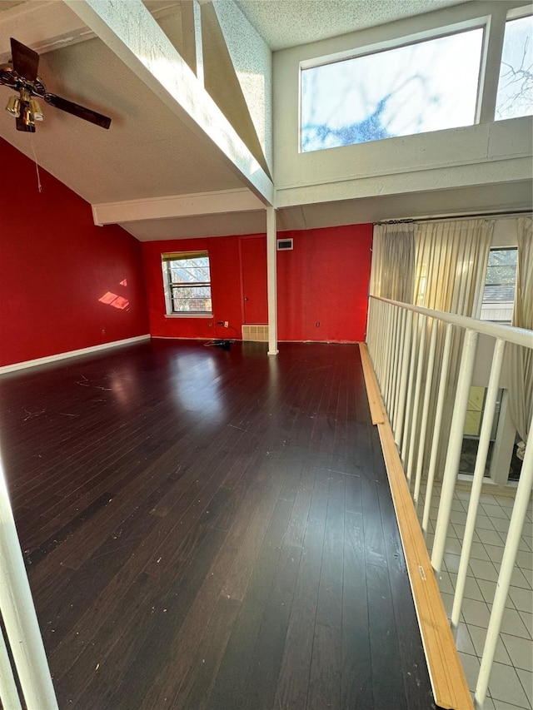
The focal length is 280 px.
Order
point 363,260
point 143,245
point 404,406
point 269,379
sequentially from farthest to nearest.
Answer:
point 143,245 > point 363,260 > point 269,379 > point 404,406

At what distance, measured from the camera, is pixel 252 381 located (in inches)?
134

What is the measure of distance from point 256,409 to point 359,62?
187 inches

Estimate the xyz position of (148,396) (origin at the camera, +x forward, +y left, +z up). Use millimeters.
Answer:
(2969, 1245, -440)

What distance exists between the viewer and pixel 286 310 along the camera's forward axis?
5.73m

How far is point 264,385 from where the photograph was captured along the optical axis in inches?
128

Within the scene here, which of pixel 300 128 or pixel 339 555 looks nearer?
pixel 339 555

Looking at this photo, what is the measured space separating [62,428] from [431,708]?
2.66 m

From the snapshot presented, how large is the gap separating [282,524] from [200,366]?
120 inches

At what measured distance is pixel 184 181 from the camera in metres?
4.32

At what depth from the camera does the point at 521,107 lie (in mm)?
3395

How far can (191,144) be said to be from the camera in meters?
3.61

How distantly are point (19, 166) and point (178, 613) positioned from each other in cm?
569

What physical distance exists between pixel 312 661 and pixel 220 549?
50 centimetres

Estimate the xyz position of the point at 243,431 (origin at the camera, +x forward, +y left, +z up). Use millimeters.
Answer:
(2215, 181, -604)

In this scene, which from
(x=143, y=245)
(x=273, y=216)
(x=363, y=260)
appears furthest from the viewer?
(x=143, y=245)

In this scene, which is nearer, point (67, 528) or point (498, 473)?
point (67, 528)

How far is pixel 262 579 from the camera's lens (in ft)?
3.53

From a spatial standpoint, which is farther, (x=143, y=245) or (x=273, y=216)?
(x=143, y=245)

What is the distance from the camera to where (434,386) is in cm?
427

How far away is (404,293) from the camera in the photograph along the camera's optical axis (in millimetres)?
4957

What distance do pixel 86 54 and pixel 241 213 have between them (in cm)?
272

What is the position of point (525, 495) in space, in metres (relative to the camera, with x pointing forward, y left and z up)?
(0.62, -0.57, -0.31)
